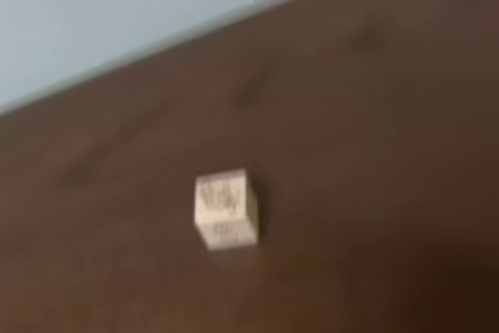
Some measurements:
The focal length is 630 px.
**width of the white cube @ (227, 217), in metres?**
0.034 m wide.

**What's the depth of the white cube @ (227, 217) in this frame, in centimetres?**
It's 35.4 cm away.

